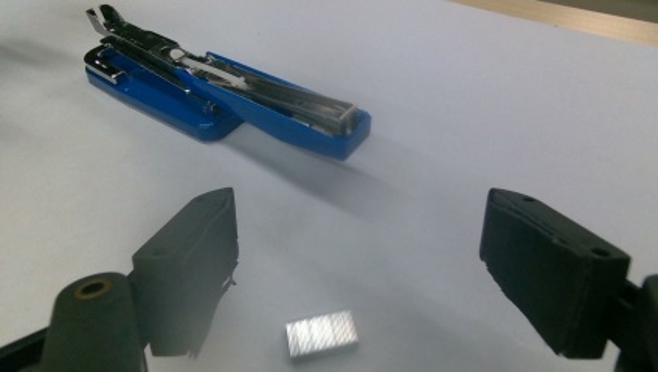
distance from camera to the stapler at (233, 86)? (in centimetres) 17.3 centimetres
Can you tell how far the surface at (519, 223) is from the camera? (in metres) 0.076 metres
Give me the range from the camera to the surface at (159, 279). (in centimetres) 6.4 centimetres
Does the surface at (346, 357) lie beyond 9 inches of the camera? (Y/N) N
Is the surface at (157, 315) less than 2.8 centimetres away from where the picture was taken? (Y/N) N
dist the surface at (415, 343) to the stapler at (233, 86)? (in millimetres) 144 millimetres
